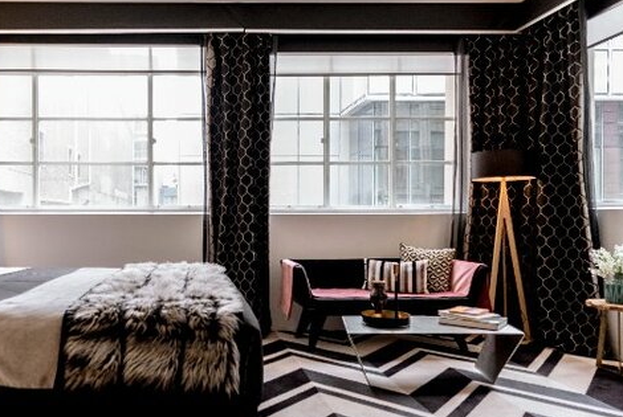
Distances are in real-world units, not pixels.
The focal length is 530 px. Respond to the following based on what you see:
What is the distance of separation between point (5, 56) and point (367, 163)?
3.49m

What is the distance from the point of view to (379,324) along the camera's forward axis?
3261 mm

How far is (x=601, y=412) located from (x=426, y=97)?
3.21m

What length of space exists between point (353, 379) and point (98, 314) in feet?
6.02

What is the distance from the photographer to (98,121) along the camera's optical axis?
481 cm

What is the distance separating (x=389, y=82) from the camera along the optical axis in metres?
5.24

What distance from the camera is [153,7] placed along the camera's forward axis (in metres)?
4.53

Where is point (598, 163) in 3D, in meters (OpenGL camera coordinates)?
(2.31, 0.35, -4.66)

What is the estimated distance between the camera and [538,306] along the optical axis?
4.55m

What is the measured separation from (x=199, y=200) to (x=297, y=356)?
1870 millimetres

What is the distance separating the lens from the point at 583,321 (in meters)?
4.27

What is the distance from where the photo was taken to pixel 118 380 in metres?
1.94

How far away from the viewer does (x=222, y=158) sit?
4655 millimetres

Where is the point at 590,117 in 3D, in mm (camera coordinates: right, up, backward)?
(2103, 681, -4394)

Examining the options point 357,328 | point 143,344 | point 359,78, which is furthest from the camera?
point 359,78

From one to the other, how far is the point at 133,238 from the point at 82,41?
180 cm

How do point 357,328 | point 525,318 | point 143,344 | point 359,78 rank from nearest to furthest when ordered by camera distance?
point 143,344 → point 357,328 → point 525,318 → point 359,78

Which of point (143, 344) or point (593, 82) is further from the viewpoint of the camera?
point (593, 82)

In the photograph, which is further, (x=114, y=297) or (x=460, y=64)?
(x=460, y=64)

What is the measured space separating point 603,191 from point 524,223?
66cm

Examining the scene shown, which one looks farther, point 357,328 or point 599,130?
point 599,130

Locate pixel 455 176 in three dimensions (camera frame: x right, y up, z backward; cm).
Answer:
(127, 27, -500)

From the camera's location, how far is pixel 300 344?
417 centimetres
